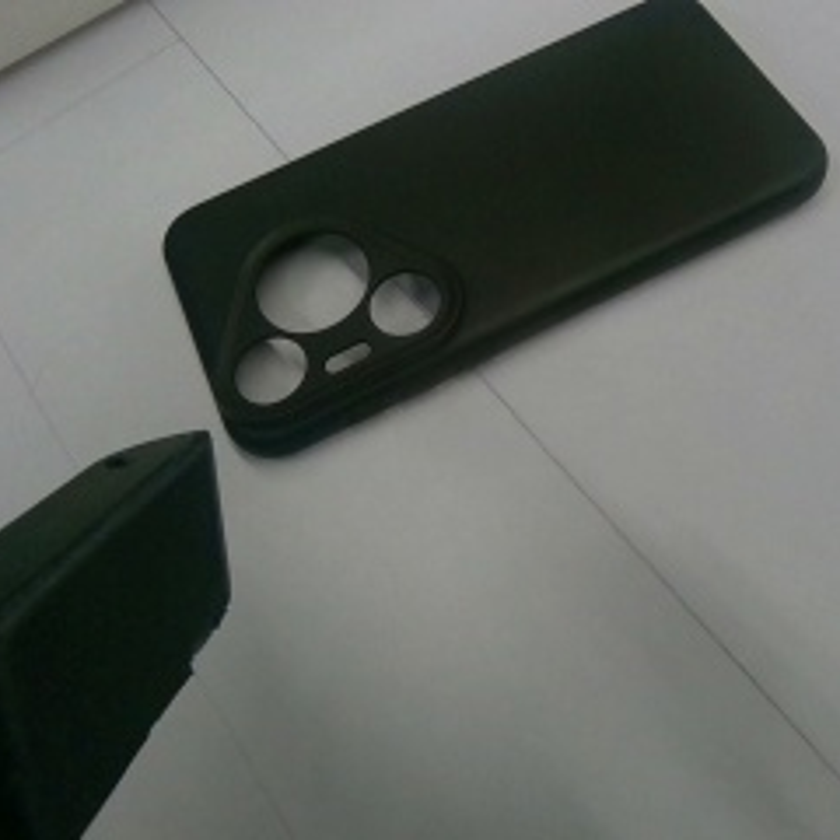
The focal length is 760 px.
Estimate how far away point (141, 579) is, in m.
0.074
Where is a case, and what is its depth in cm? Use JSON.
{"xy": [488, 211], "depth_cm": 19.5}
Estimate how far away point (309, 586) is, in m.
0.173
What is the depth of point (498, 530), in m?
0.173
